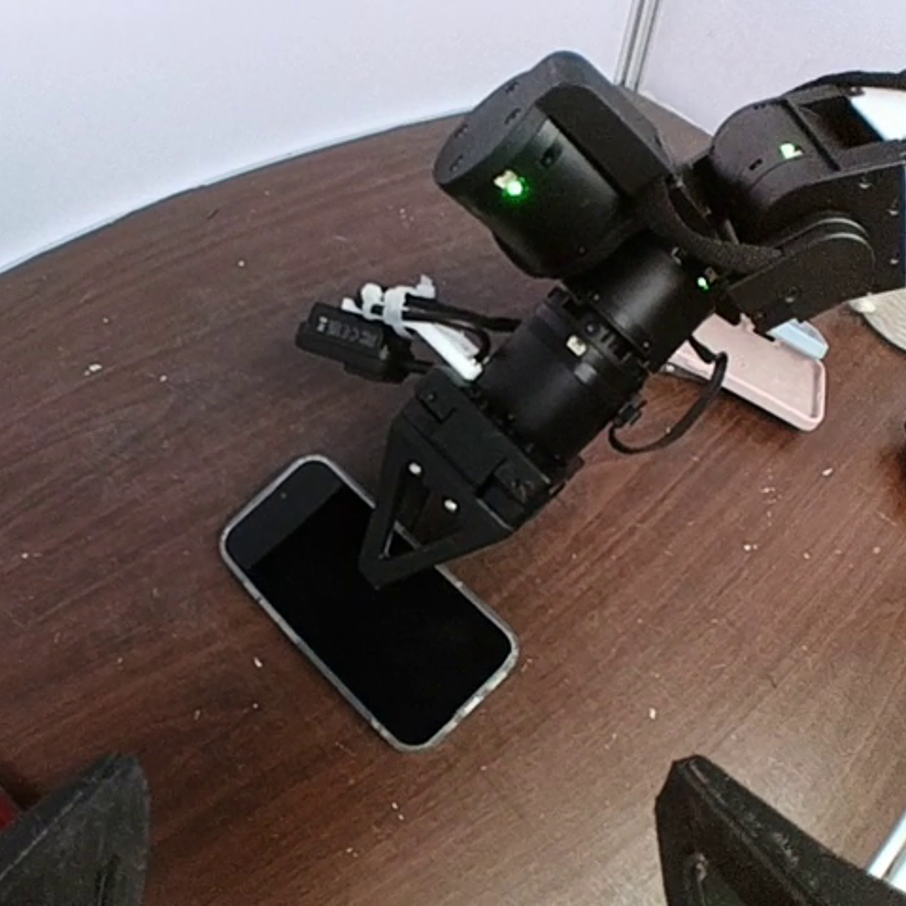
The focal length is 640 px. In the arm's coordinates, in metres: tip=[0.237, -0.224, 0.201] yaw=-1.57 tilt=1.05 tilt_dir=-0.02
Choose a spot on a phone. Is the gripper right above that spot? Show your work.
Phone: pixel (412, 650)
Spot straight below the gripper: (385, 846)
Gap right in the image ≈ 0.011 m
Gap up in the image ≈ 0.092 m
Image right, in the arm's axes = (cos(yaw), sin(yaw)) = (cos(-1.57), sin(-1.57)) = (0.001, -1.000)
Image up, in the arm's axes = (-sin(yaw), cos(yaw)) = (1.000, 0.001)
Move = gap right * image right + gap up * image up = 0.011 * (0.001, -1.000) + 0.092 * (1.000, 0.001) = (0.092, -0.011) m
New position = tip + move = (0.237, -0.224) + (0.092, -0.011) = (0.329, -0.235) m
Length of the move = sqrt(0.092^2 + (-0.011)^2) = 0.093 m
Lined up (within 0.02 m)? 0.093 >= 0.02, so no
